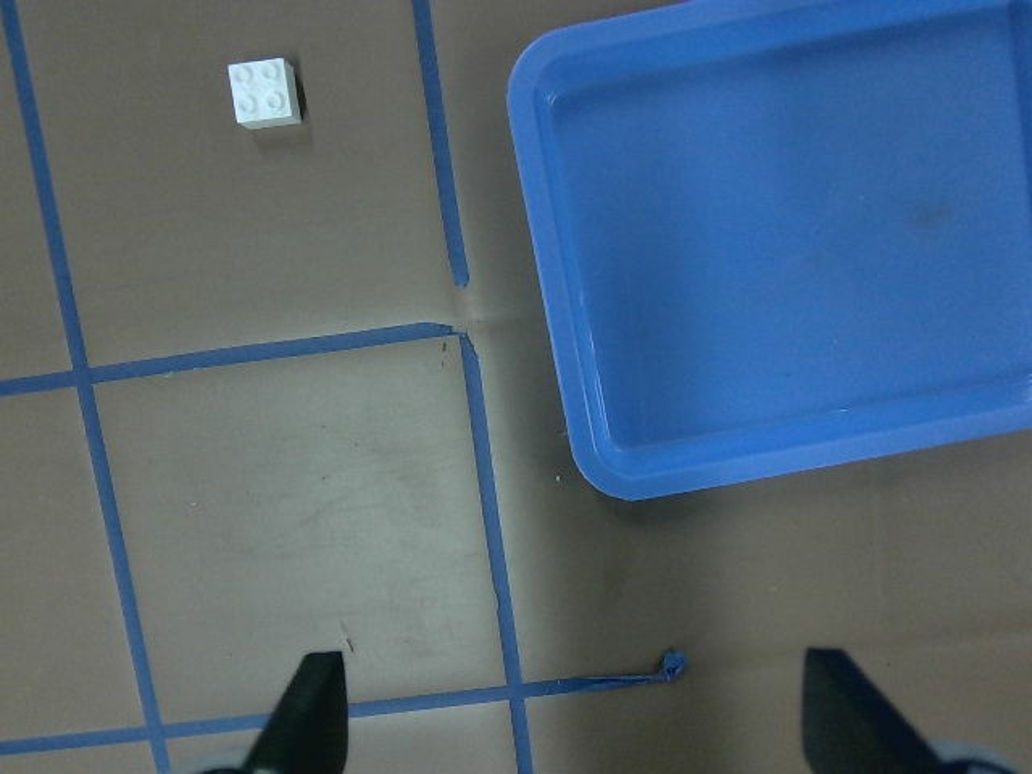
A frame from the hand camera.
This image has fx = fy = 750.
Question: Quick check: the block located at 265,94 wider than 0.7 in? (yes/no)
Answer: yes

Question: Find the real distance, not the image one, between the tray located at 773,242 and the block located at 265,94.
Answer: 30.5 cm

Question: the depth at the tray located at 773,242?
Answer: 44.5 cm

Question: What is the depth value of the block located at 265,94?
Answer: 42.1 cm

